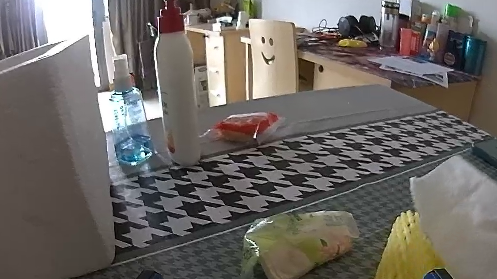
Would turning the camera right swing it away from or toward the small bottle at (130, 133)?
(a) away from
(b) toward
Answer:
a
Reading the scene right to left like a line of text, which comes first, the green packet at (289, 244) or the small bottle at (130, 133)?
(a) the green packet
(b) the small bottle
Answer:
a
